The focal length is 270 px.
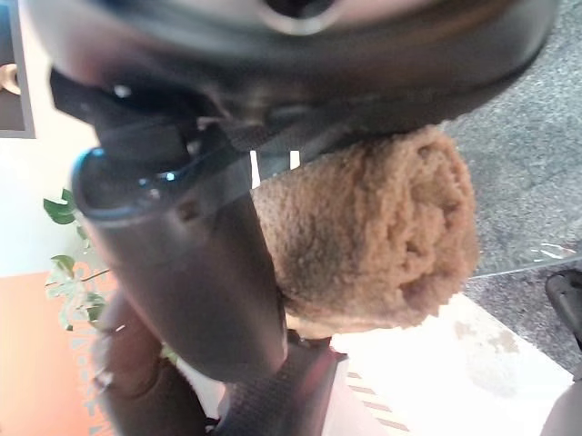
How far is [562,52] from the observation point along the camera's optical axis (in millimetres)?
396

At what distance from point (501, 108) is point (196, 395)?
0.60 m

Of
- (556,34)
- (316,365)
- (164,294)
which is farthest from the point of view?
(556,34)

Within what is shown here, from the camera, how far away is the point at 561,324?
1.439ft

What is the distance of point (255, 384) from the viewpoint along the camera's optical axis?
0.16 m

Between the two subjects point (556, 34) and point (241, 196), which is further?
point (556, 34)

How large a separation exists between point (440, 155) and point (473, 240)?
0.03m

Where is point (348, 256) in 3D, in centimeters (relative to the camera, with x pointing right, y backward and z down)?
(1.6, -7.2, 0.8)

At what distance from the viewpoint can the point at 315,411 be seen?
0.14 meters

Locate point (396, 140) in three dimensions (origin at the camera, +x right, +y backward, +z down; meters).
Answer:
(0.026, -0.066, -0.021)

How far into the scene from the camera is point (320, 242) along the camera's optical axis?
0.254 feet

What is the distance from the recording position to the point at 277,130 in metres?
0.06

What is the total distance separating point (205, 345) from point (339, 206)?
51 millimetres

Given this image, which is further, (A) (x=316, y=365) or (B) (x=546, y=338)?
(B) (x=546, y=338)

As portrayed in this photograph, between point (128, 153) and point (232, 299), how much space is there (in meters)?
0.04

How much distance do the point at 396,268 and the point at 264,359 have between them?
0.160 ft

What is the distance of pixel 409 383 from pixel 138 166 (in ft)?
2.76

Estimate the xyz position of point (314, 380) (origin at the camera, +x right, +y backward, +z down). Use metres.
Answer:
(0.013, -0.146, 0.081)

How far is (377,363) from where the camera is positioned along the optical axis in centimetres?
79.2

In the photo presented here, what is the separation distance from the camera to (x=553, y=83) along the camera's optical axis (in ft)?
1.35

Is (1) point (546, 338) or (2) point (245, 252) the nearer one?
(2) point (245, 252)

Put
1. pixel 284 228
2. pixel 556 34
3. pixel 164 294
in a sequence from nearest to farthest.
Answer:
pixel 164 294 < pixel 284 228 < pixel 556 34

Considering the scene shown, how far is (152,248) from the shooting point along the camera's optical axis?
0.175 ft
